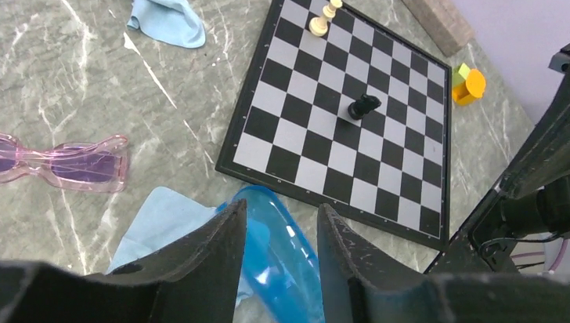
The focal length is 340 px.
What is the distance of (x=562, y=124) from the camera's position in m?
0.142

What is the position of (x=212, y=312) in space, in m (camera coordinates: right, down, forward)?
(-0.019, 0.040, 0.090)

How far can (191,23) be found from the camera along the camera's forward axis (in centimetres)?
39.3

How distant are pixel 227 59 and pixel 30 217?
25.6 cm

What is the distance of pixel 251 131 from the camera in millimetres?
371

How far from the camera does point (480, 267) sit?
0.470 meters

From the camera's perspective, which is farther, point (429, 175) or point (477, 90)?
point (477, 90)

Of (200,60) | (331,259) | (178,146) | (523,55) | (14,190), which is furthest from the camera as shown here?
(523,55)

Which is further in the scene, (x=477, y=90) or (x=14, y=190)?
(x=477, y=90)

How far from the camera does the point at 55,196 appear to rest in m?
0.297

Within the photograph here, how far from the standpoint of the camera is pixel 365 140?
0.432 m

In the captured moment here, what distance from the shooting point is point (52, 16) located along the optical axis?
34.5cm

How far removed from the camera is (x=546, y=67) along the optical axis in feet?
2.044

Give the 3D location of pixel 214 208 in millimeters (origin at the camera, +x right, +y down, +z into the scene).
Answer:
(-71, 48, 343)

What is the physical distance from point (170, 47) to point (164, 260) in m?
0.355

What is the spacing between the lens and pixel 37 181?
0.967 feet

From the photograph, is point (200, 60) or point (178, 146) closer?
point (178, 146)

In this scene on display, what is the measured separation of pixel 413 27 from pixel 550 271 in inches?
18.14

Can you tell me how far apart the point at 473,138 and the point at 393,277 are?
57.6 centimetres

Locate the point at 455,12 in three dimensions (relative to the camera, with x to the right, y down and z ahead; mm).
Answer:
(304, -265, 596)

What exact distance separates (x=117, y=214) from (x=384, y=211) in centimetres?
29.2

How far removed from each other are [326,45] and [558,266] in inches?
20.82

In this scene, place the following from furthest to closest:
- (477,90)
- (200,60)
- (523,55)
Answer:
(523,55), (477,90), (200,60)
